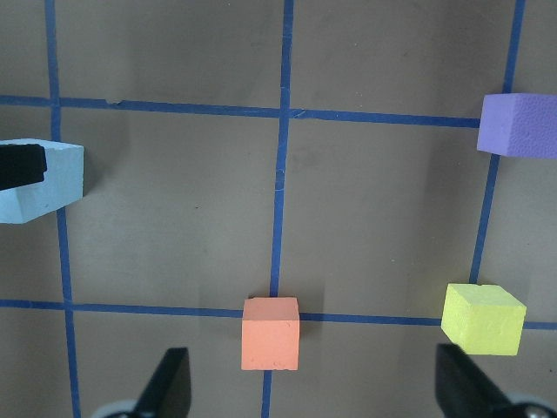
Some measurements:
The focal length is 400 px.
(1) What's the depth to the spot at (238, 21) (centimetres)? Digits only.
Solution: 41.2
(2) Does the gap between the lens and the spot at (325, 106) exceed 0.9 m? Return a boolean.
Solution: False
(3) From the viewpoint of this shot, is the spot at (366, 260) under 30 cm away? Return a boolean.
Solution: False
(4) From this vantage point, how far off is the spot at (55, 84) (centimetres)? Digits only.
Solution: 42.5
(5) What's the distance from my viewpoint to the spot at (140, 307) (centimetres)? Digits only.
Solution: 48.4
